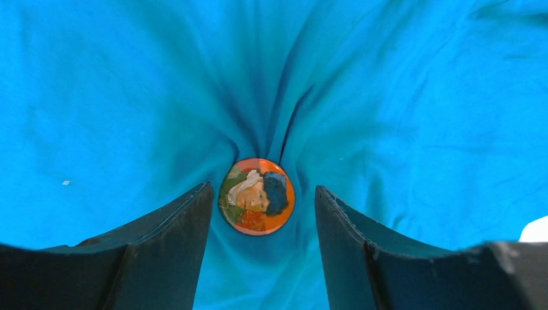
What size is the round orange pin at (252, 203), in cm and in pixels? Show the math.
Actual size ≈ 4.4 cm
Endpoints: (238, 231), (275, 164)
Apparent size = √((275 - 238)² + (231 - 164)²) = 77 px
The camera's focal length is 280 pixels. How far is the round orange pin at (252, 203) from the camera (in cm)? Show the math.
Depth = focal length × actual size / apparent size = 280 × 4.4 / 77 = 16.0 cm
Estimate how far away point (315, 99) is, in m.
0.156
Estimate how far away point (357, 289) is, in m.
0.073
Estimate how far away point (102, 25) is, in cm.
13.5
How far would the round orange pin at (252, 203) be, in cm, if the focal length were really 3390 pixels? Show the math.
Depth = focal length × actual size / apparent size = 3390 × 4.4 / 77 = 193.7 cm
